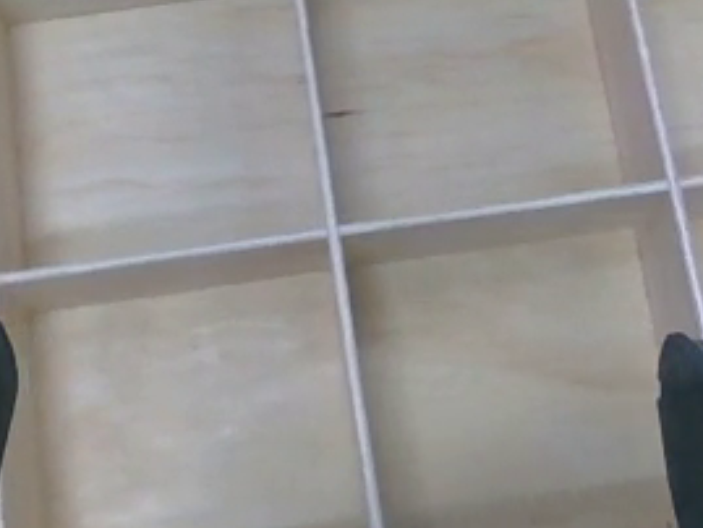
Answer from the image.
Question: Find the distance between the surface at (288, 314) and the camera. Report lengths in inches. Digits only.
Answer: 15

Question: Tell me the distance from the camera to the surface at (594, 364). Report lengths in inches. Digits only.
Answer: 15

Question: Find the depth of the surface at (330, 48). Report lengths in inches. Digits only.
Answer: 16

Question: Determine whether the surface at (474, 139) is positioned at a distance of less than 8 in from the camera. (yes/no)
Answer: no

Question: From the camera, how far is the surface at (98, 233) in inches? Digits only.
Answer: 16

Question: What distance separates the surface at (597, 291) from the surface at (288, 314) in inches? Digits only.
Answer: 4

